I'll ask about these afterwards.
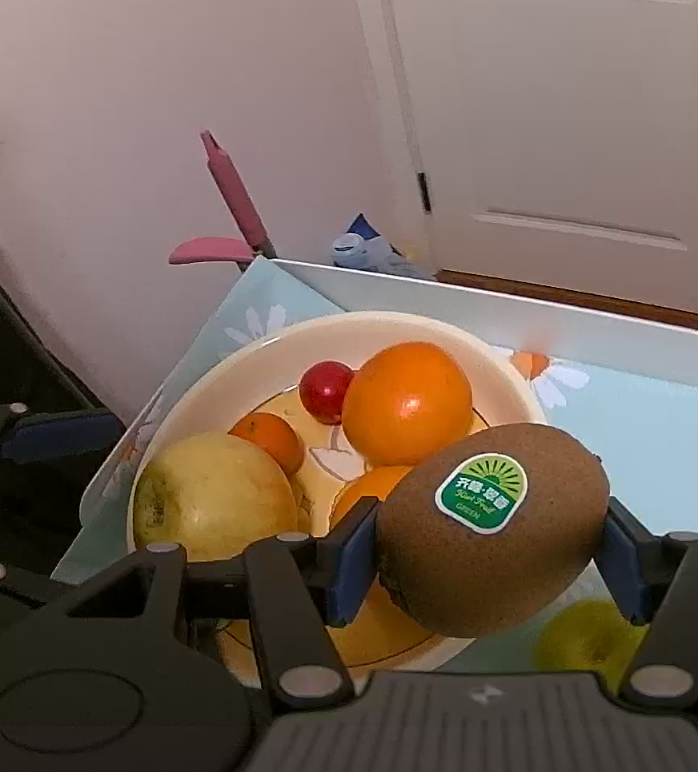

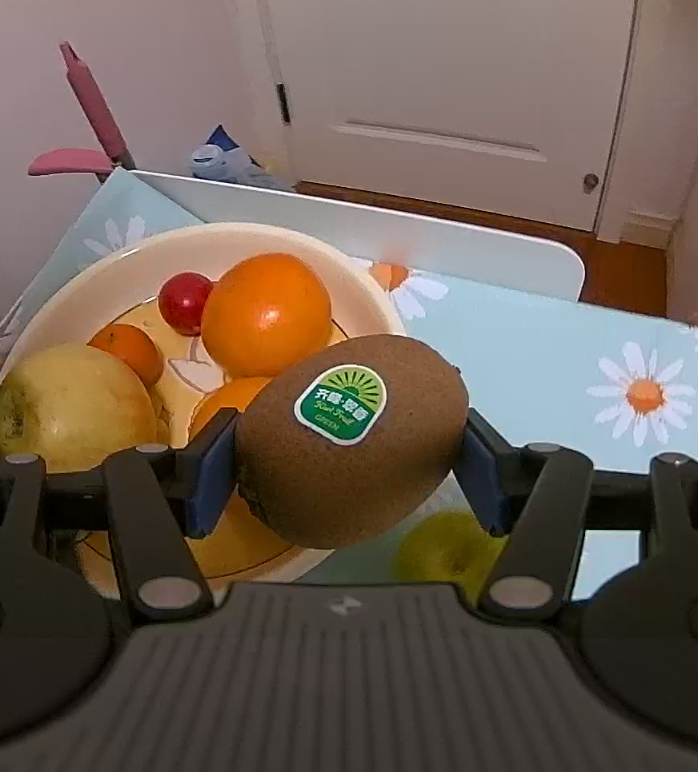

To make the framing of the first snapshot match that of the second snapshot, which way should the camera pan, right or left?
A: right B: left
A
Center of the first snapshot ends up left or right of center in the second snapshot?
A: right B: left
B
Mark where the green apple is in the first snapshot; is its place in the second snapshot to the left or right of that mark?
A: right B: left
B
